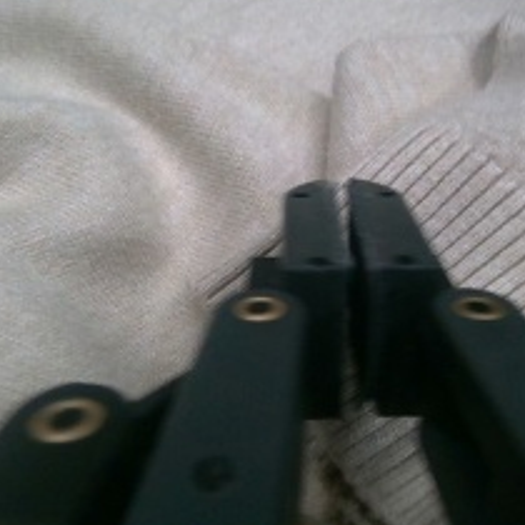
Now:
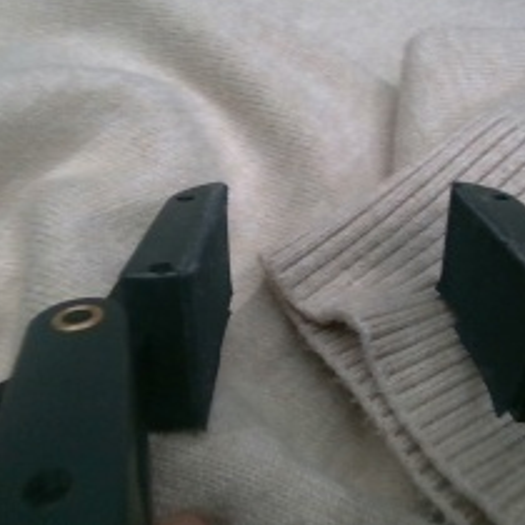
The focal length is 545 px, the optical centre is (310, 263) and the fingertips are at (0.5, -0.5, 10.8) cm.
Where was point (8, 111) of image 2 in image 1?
out of view
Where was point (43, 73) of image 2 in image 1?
out of view
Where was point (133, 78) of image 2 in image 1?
[58, 106]
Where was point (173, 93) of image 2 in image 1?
[102, 119]
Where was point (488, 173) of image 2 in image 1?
[412, 185]
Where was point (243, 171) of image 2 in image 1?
[178, 194]
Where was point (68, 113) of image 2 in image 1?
out of view
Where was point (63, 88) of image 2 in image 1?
out of view
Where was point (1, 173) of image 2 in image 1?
out of view
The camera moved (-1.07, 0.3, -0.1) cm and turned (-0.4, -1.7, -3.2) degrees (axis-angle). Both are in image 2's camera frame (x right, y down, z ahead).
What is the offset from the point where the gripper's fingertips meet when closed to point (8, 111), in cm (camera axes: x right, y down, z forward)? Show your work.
Match in image 1: out of view, so can't triangulate
Depth by eye ≈ 11.1 cm
Right of the camera = (x − centre x) × depth ÷ focal length = (8 − 310) × 11.1 ÷ 545 = -6.2 cm
Down from the camera = (y − centre y) × depth ÷ focal length = (111 − 263) × 11.1 ÷ 545 = -3.1 cm
Offset = (right, down, depth) − fingertips = (-6.2, -3.1, 11.1) − (0.5, -0.5, 10.8) = (-6.7, -2.6, 0.3) cm
Would the fingertips close on that exact spot? no
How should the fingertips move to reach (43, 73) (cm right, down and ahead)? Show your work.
Match in image 1: out of view, so can't triangulate
Depth by eye ≈ 11.9 cm
Right of the camera = (x − centre x) × depth ÷ focal length = (43 − 310) × 11.9 ÷ 545 = -5.8 cm
Down from the camera = (y − centre y) × depth ÷ focal length = (73 − 263) × 11.9 ÷ 545 = -4.1 cm
Offset = (right, down, depth) − fingertips = (-5.8, -4.1, 11.9) − (0.5, -0.5, 10.8) = (-6.3, -3.6, 1.1) cm
Would the fingertips close on that exact spot? no
